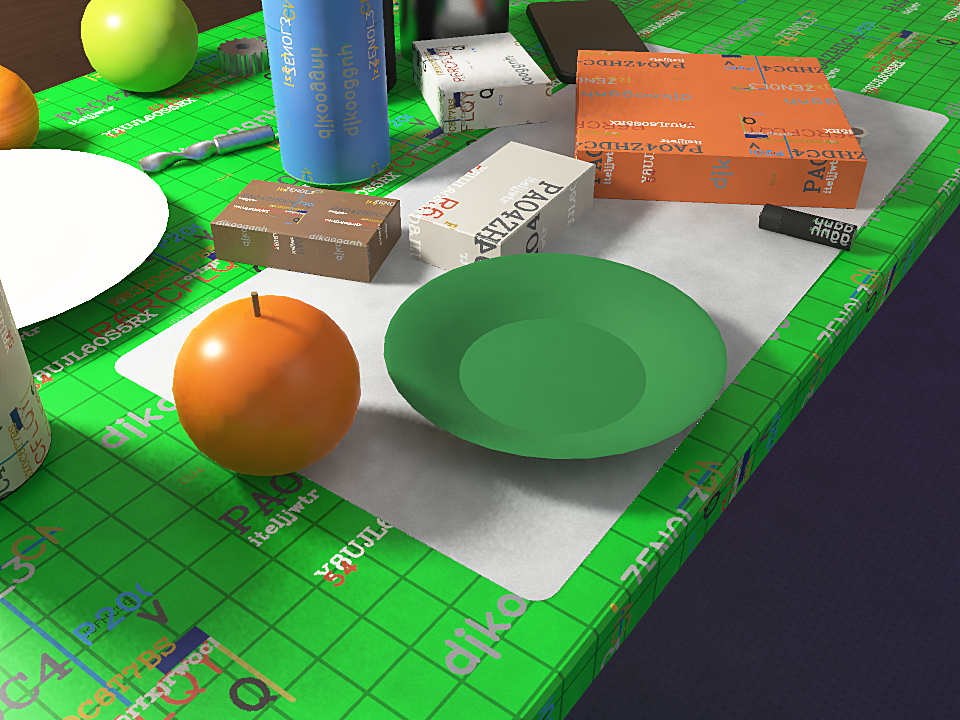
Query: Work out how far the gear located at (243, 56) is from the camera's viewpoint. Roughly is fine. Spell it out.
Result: Seventy-three centimetres
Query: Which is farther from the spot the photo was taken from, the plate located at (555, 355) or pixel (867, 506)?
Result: Pixel (867, 506)
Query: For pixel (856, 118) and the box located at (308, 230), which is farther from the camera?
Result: Pixel (856, 118)
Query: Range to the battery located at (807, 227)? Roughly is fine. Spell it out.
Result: Fifty-five centimetres
